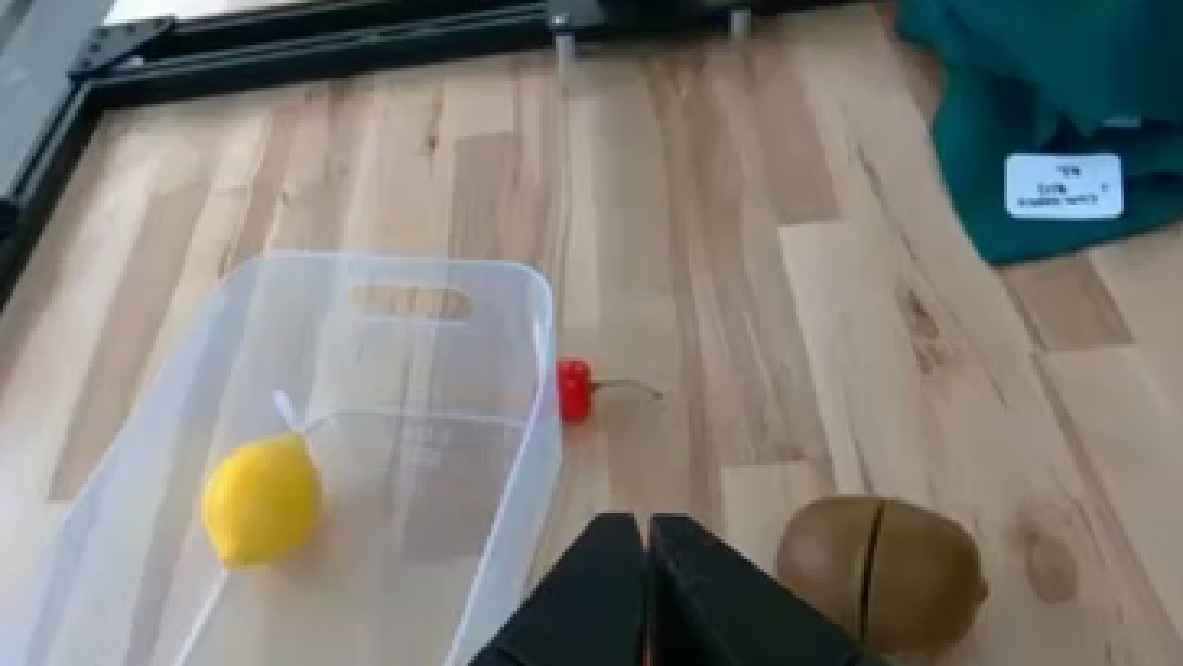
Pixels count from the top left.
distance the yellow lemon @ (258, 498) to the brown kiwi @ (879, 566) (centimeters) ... 23.5
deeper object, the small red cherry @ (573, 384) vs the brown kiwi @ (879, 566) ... small red cherry
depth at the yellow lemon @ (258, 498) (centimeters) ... 41.5
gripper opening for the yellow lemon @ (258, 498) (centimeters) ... 4.8
